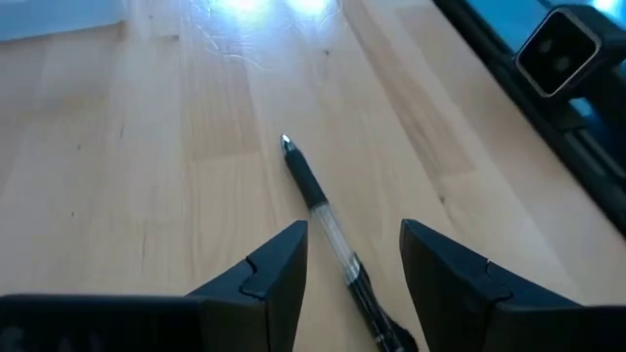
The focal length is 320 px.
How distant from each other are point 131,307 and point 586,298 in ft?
0.65

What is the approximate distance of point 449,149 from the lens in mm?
200

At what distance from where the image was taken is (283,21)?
0.27 m

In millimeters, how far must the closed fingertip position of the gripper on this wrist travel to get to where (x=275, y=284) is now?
51

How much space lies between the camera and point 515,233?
0.560 feet

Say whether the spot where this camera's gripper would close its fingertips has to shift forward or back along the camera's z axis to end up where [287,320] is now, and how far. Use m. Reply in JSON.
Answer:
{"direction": "back", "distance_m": 0.036}

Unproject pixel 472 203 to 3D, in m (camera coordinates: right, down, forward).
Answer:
(0.089, 0.014, 0.179)

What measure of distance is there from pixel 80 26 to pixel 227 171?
0.597 ft

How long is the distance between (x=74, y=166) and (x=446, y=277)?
203 millimetres

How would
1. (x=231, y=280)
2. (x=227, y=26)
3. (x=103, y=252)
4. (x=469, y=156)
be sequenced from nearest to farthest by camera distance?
(x=231, y=280)
(x=103, y=252)
(x=469, y=156)
(x=227, y=26)

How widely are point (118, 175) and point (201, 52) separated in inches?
4.53

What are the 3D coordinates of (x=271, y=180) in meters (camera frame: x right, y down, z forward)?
(-0.025, 0.001, 0.181)

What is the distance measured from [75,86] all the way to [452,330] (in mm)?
260

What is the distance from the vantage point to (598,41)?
0.18 m

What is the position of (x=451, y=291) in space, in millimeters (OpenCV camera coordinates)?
(27, 23, 63)

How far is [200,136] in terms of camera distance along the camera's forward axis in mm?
195

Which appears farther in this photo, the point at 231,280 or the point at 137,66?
the point at 137,66

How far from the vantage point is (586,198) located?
7.35 inches

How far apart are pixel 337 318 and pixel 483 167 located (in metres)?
0.13

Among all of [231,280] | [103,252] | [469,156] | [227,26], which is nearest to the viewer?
[231,280]

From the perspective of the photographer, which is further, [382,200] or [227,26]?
[227,26]

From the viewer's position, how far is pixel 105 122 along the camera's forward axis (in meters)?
0.20

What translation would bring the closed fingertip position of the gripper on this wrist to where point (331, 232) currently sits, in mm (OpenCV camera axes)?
(-2, 8, 54)

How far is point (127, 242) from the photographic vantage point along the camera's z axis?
0.16 meters

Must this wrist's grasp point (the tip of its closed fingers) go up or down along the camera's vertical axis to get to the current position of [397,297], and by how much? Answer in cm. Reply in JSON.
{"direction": "down", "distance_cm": 3.6}

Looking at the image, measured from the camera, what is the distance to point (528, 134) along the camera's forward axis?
0.21 metres
